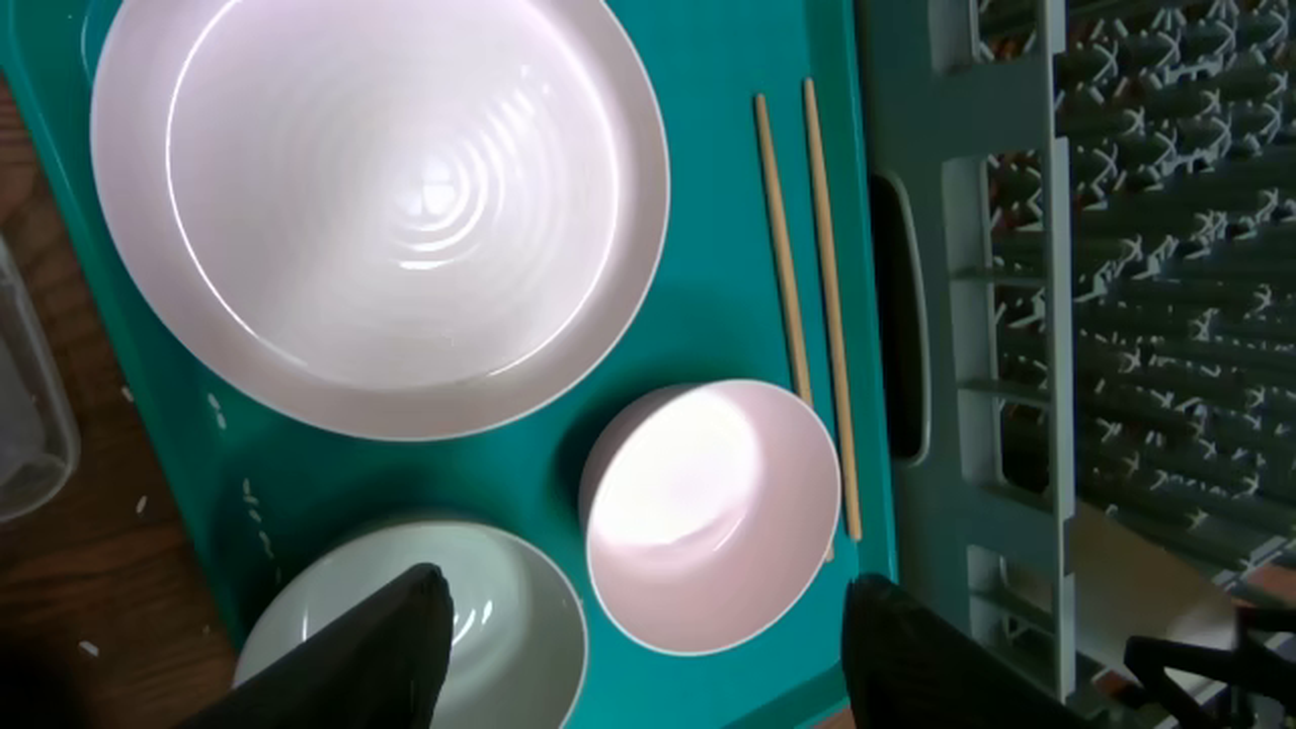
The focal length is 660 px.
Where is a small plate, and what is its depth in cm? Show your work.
Position in the image: (385, 165)
Edge pixels: (108, 219), (665, 219)
Apparent size = 665 - 108 = 557 px
True size ≈ 18.2 cm
Distance from the camera = focal length * true size / apparent size = 660 * 18.2 / 557 = 21.6 cm
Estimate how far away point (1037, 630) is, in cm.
30.8
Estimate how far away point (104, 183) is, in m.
0.191
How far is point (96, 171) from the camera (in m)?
0.188
